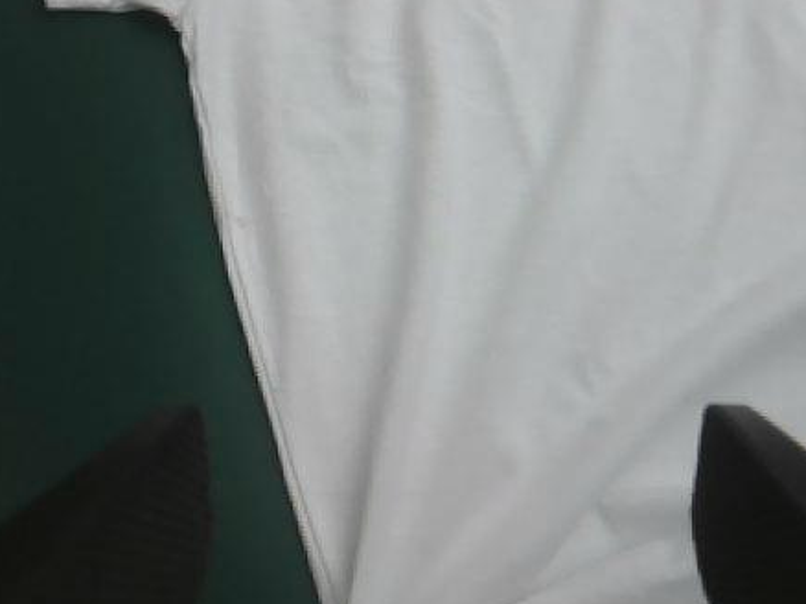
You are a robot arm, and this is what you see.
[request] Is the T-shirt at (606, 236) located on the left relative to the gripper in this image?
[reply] No
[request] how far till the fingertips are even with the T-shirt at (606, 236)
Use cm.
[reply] 27.9
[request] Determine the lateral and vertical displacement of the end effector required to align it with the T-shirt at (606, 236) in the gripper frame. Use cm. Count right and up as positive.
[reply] (7.1, -7.6)
